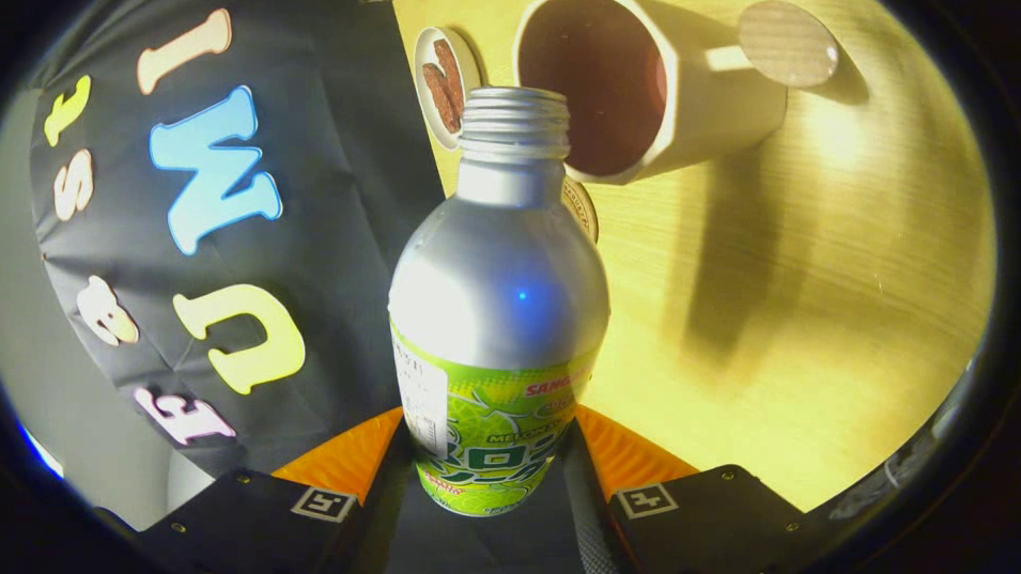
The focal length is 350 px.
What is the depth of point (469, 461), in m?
0.103
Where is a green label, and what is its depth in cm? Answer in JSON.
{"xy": [489, 416], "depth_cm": 8.9}
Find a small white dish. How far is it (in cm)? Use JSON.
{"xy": [436, 34], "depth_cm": 33.7}
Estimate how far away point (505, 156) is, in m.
0.076
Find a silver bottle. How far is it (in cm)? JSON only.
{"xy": [498, 282], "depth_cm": 7.7}
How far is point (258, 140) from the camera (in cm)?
59.2
